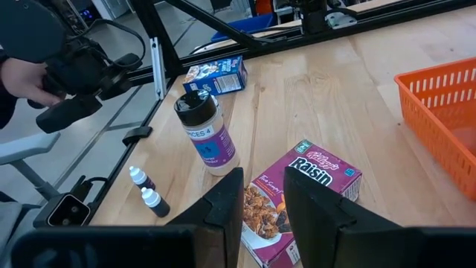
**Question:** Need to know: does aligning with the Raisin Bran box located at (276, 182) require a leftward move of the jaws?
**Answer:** No

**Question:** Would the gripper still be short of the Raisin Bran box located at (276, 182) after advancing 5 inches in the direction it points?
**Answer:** No

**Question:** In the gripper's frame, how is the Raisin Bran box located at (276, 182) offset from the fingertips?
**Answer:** Right: 1.0 inches, down: 2.8 inches, forward: 4.3 inches

